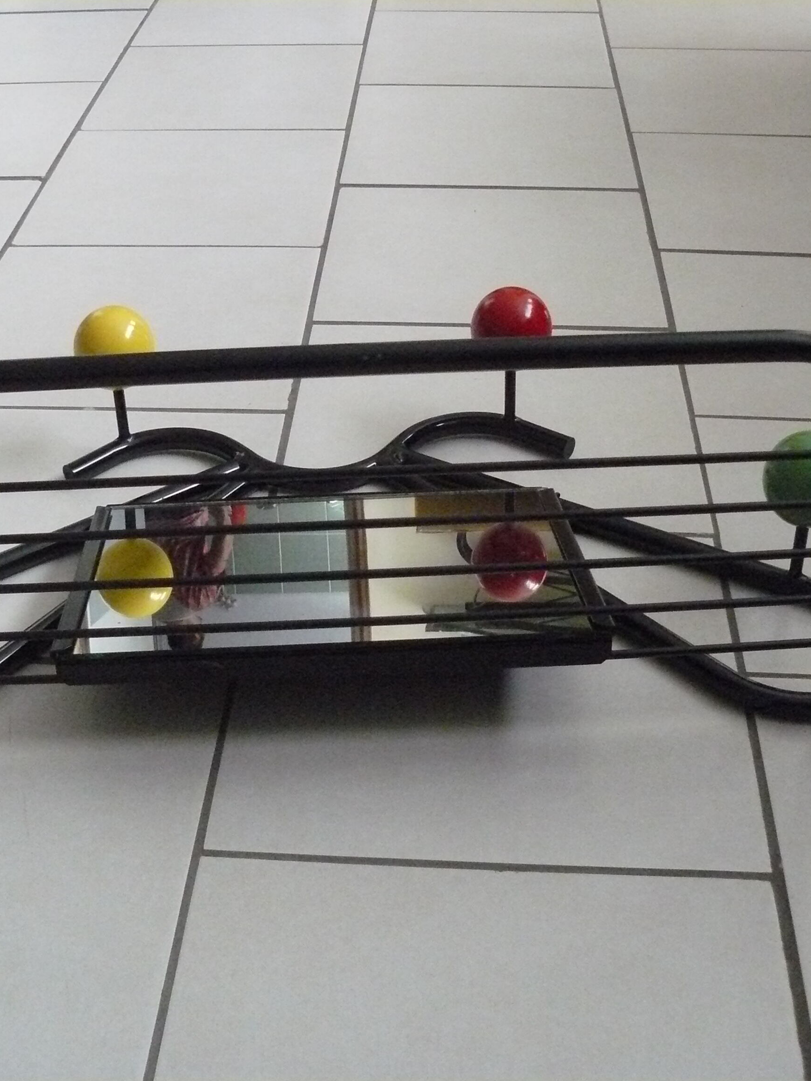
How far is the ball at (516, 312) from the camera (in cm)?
113.2
